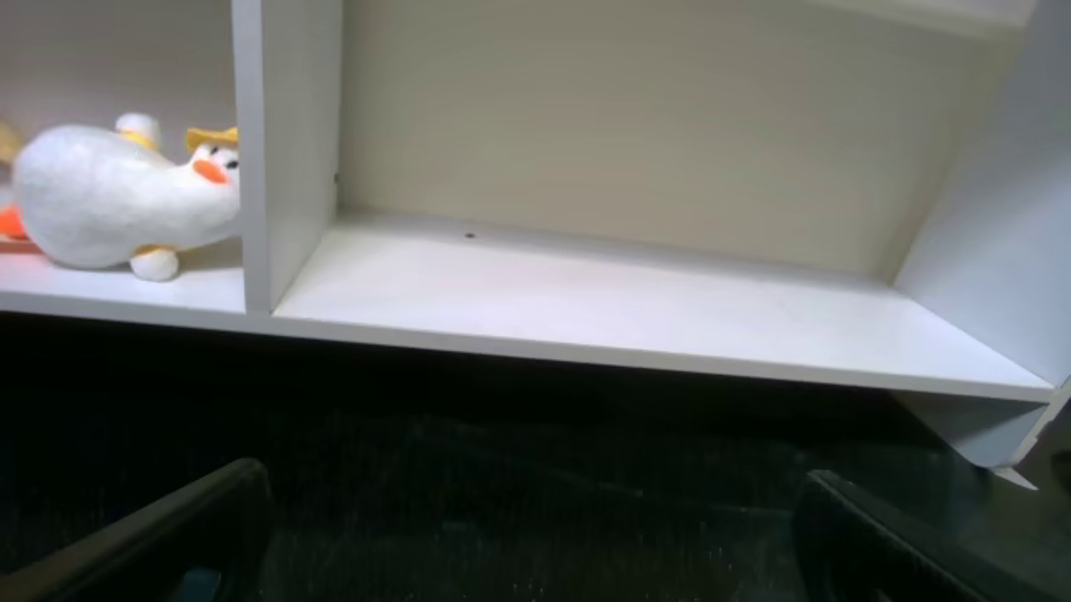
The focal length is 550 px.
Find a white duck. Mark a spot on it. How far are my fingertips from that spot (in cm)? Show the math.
Where the fingertips would meet: pixel (534, 474), depth ≈ 9.9 cm
White duck: pixel (126, 191), depth ≈ 29.2 cm
Ahead = object depth - fingertip depth = 29.2 - 9.9 = 19.3 cm
Right of the fingertips ≈ -21.9 cm
Down from the fingertips ≈ -9.2 cm
Straight-line distance = √(ahead² + right² + down²) = √(19.3² + (-21.9)² + (-9.2)²) = 30.6 cm
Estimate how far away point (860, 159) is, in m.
0.494
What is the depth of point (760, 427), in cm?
44.8
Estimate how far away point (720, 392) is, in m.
0.487
